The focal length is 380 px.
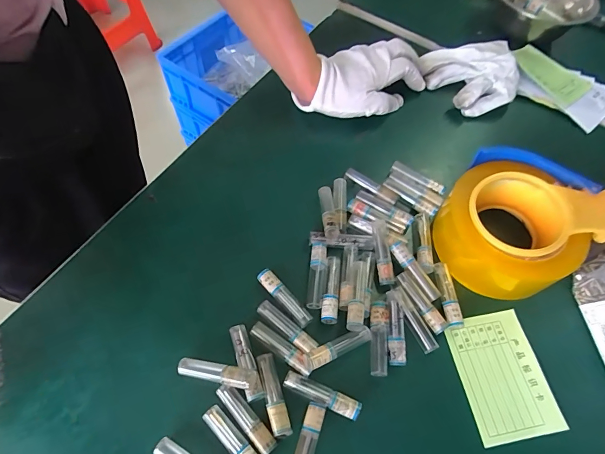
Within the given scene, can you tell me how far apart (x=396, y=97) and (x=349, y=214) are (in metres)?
0.16

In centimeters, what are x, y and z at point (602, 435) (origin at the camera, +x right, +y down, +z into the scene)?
(24.4, 17.0, 29.5)

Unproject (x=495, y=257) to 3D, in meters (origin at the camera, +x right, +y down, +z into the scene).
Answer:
(0.157, 0.026, 0.305)

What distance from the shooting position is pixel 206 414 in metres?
0.26

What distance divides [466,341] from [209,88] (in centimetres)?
64.9

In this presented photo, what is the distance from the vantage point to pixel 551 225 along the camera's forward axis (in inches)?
12.37

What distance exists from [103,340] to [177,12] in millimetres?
1861

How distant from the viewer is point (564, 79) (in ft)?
1.46

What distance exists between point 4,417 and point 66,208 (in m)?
0.28

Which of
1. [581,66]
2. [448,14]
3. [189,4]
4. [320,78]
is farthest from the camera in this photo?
[189,4]

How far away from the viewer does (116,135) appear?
53.1 cm

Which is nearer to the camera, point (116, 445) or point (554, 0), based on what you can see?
point (116, 445)

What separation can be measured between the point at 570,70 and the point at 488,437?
423 millimetres

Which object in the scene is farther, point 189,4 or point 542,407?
point 189,4

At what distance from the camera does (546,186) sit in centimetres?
32.0

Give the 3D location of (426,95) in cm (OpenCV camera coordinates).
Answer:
(14.4, -15.1, 44.8)

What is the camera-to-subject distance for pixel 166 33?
1.79 metres

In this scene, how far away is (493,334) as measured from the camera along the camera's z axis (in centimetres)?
31.1

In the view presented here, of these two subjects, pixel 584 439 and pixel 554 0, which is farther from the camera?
pixel 554 0

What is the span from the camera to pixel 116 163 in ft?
1.76

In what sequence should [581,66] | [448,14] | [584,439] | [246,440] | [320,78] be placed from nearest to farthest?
[246,440], [584,439], [320,78], [581,66], [448,14]

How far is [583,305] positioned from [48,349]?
0.43 m

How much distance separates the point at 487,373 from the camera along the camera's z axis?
0.30 metres
